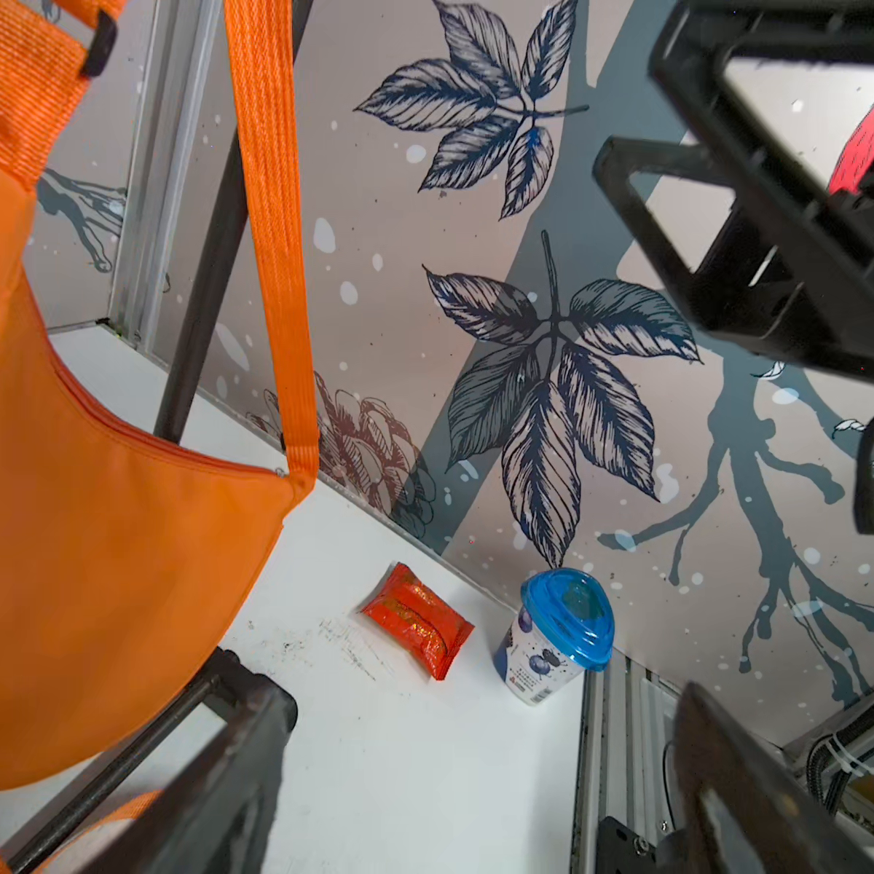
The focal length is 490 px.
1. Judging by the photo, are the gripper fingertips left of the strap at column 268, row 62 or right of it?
Right
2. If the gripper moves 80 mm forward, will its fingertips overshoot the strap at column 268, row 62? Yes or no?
No
